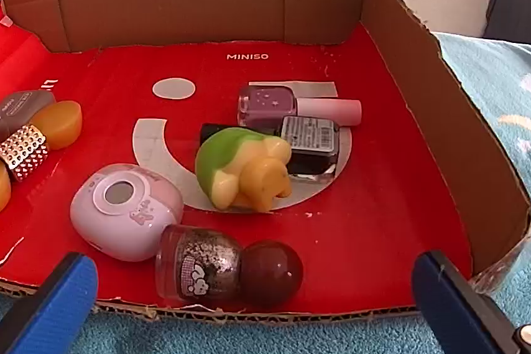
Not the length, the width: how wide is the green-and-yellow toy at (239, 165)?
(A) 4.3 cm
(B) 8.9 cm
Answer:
A
